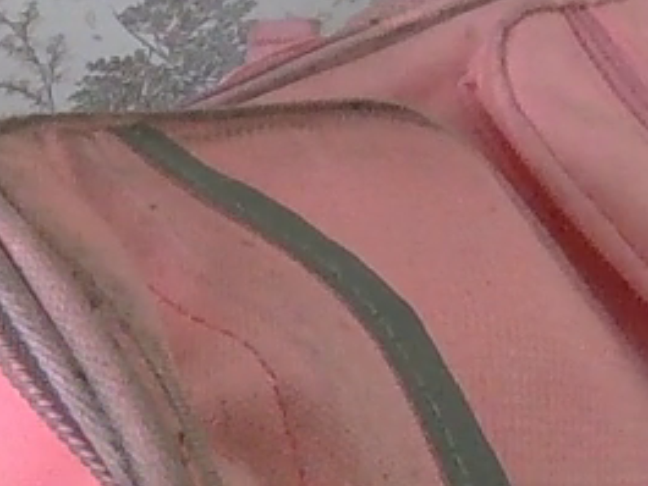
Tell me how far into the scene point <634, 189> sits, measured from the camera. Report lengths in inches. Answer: about 9.5in
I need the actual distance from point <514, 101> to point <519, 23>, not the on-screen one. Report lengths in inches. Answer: about 1.0in
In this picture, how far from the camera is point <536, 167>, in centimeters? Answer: about 24.3cm
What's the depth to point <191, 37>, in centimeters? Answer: about 39.2cm
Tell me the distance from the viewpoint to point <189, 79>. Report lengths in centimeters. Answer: about 38.2cm
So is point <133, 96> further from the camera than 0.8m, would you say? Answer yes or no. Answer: no
